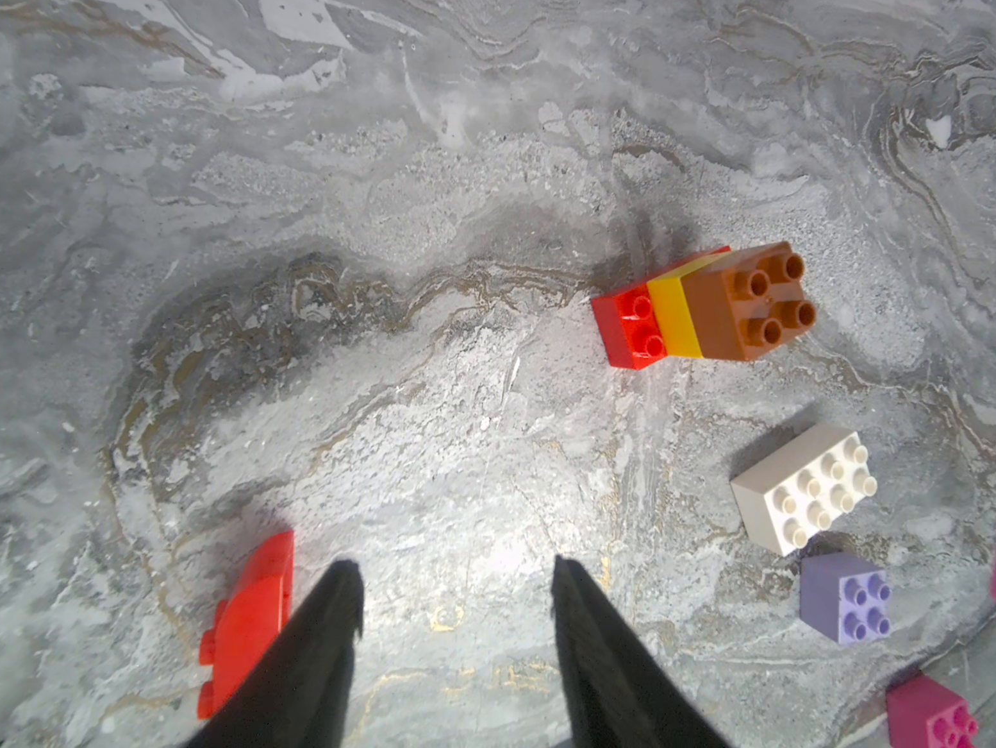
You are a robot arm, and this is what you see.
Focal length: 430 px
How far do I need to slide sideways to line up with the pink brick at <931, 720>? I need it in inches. 10.0 right
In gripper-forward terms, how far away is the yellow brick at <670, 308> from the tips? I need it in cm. 9.7
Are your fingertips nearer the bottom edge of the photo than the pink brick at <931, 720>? no
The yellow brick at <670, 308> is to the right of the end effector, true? yes
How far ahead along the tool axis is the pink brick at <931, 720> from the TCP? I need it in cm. 5.8
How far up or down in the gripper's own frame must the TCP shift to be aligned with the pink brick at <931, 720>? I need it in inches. 7.3 down
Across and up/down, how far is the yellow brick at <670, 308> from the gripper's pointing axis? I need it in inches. 3.3 right, 0.9 up
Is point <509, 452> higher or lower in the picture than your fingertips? higher
